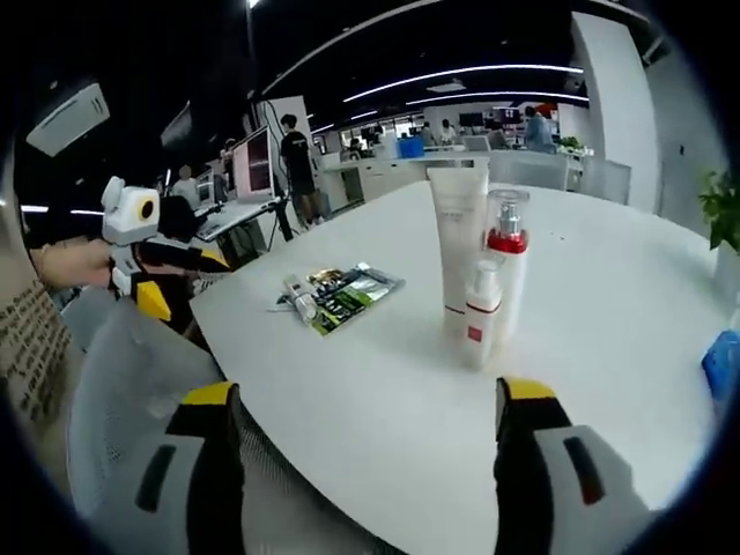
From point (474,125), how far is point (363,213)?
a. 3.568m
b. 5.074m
b

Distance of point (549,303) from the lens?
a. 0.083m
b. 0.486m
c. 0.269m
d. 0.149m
c

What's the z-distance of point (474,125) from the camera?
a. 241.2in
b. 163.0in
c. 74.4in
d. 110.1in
b

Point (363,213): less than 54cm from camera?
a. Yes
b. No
b

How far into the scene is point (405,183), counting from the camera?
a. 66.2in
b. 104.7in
b

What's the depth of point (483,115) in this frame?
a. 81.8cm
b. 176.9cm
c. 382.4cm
c

